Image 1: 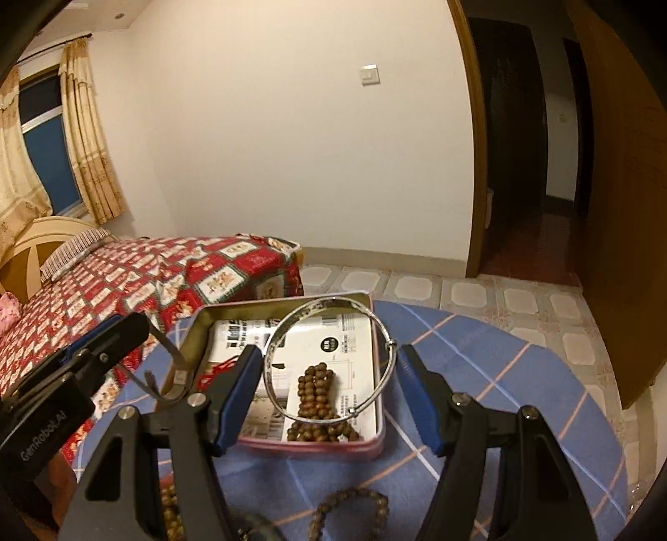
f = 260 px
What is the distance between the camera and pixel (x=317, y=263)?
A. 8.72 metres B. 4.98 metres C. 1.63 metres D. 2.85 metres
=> C
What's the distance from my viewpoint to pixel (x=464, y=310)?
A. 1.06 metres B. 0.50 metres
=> A
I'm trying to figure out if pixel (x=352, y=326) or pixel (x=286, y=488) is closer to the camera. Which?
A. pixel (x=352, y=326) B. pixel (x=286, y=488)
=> B
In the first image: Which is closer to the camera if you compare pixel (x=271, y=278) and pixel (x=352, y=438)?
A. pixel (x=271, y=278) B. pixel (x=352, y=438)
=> B
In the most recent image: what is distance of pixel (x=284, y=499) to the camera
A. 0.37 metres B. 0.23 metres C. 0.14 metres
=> C
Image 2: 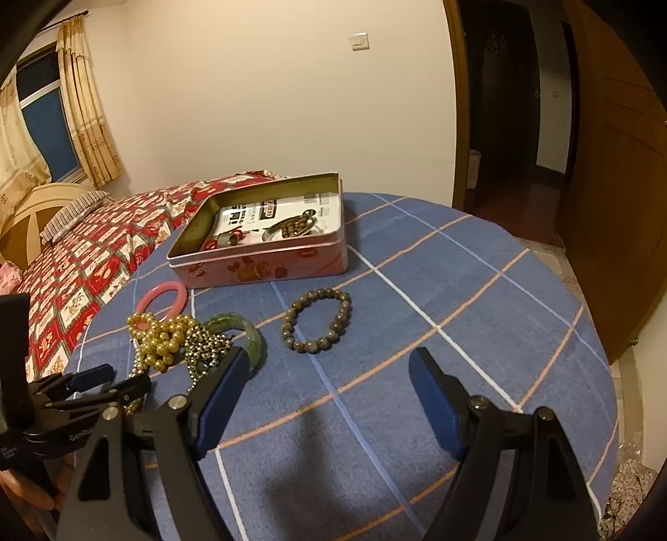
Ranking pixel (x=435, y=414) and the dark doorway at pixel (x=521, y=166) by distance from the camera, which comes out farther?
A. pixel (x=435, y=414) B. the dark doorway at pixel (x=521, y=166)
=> B
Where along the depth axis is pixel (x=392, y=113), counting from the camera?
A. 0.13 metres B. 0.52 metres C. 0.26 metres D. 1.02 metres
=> D
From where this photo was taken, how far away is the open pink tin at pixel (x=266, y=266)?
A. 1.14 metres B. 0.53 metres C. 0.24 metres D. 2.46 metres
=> C
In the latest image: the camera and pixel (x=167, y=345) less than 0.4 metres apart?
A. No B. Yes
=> B
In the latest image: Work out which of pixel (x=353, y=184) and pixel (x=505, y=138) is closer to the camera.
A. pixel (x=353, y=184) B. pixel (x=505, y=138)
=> A
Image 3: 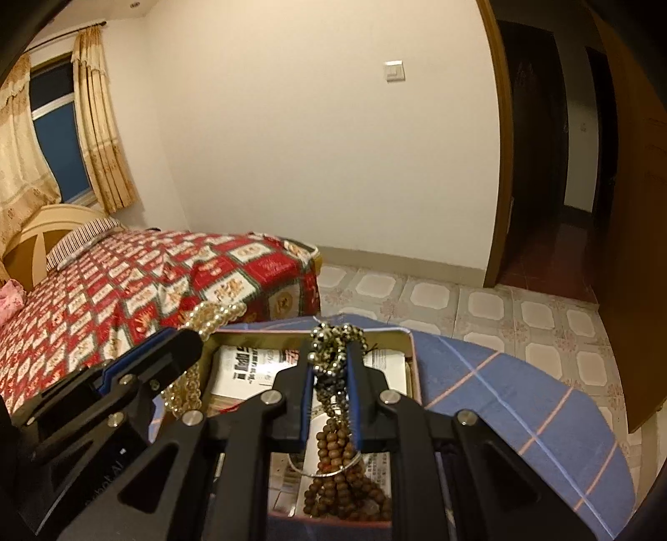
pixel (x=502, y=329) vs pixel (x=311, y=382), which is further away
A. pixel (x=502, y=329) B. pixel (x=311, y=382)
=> A
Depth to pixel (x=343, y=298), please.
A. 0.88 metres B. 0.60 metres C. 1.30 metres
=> C
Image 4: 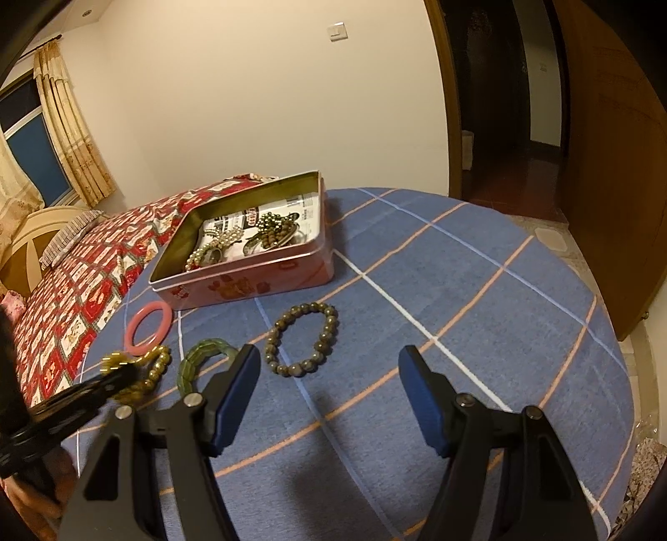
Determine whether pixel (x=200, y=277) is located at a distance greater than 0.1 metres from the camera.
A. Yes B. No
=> A
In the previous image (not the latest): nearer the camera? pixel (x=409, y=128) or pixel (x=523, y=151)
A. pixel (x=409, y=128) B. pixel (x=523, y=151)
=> A
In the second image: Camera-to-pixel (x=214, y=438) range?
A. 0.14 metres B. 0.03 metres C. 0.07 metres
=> C
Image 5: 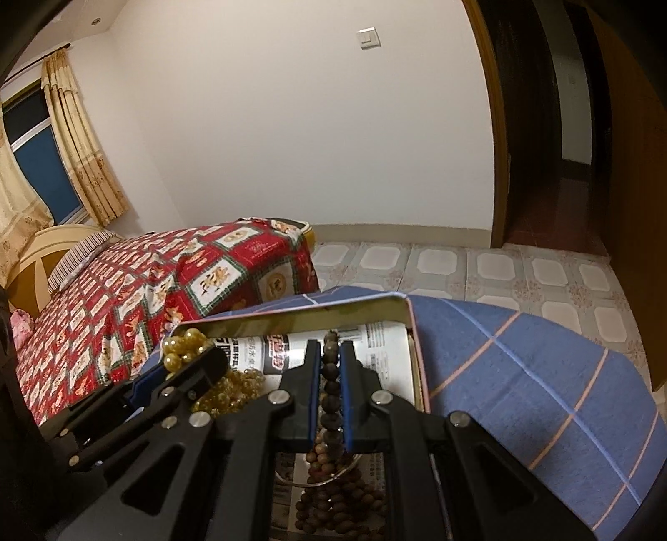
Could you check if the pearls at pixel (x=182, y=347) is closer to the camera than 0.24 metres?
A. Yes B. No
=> A
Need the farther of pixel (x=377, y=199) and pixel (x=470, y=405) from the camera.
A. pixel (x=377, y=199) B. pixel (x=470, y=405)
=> A
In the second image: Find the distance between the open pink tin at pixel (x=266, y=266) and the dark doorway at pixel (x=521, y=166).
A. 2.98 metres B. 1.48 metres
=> A
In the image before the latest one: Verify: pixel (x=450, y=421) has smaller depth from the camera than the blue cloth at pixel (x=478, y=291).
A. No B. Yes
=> B
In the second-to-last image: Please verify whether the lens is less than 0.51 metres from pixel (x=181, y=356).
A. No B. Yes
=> B
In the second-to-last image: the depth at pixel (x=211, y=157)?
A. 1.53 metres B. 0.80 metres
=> A
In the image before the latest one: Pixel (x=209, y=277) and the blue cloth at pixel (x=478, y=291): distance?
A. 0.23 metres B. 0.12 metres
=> A
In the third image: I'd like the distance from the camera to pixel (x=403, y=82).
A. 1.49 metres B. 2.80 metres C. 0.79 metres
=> C
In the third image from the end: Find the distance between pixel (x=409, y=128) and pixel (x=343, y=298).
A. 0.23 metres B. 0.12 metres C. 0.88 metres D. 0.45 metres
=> C
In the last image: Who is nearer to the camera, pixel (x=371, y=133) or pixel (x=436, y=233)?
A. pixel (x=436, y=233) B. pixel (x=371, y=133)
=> B
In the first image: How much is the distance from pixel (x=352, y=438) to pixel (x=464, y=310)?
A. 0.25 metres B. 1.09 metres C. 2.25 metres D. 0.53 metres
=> B
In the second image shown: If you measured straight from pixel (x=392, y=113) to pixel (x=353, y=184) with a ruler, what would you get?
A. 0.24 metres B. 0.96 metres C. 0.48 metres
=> C
